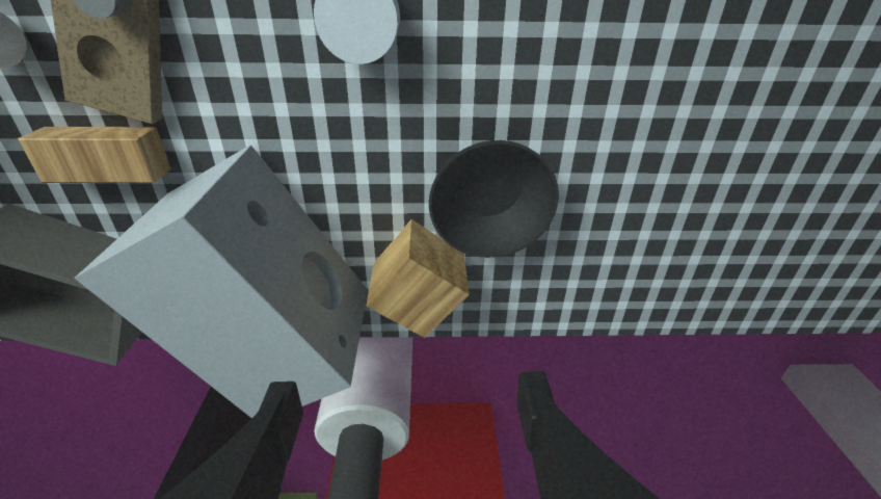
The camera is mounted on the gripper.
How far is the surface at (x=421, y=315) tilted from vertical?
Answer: roughly 90°
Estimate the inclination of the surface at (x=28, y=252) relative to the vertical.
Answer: roughly 0°
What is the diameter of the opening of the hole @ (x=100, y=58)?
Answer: roughly 2.3 centimetres
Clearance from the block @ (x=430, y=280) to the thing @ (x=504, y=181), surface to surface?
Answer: roughly 1.2 centimetres
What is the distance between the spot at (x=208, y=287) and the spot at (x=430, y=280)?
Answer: roughly 12.5 centimetres
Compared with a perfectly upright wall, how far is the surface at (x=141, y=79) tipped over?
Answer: roughly 90°
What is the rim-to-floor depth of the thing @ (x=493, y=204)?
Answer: roughly 2.4 centimetres
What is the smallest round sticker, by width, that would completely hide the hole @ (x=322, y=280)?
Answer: roughly 4.1 centimetres
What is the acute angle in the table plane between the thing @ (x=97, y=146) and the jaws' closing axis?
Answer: roughly 2°
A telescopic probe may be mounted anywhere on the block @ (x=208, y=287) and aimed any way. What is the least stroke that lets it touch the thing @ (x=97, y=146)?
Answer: roughly 1.2 centimetres
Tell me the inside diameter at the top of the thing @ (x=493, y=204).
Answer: roughly 7.8 centimetres
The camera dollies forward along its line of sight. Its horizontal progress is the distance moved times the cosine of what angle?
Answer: roughly 56°
